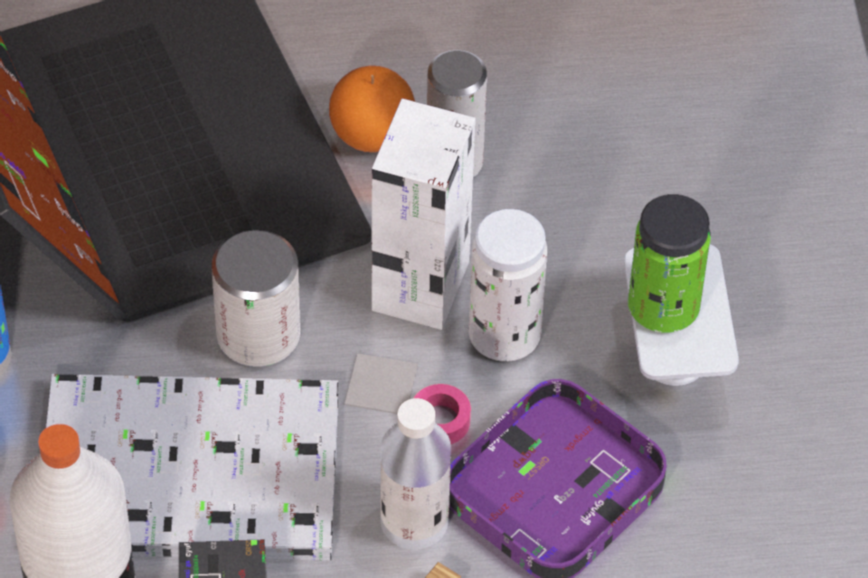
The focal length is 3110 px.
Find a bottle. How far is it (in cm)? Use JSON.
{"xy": [415, 478], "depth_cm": 254.2}
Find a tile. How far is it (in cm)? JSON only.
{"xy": [381, 383], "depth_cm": 272.9}
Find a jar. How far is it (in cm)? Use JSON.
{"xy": [507, 284], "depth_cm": 264.8}
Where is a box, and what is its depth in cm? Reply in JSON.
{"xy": [421, 213], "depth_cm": 263.7}
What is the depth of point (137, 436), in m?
2.672
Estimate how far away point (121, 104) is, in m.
2.895
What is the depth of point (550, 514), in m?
2.652
